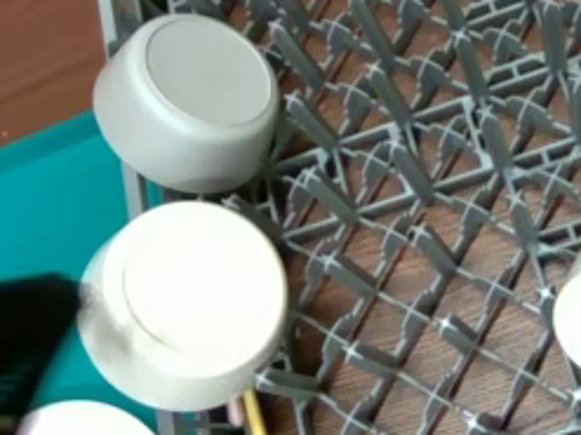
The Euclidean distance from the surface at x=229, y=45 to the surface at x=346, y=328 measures 194mm.
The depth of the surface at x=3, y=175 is 649mm.
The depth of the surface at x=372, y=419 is 472mm.
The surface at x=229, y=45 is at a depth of 493mm.
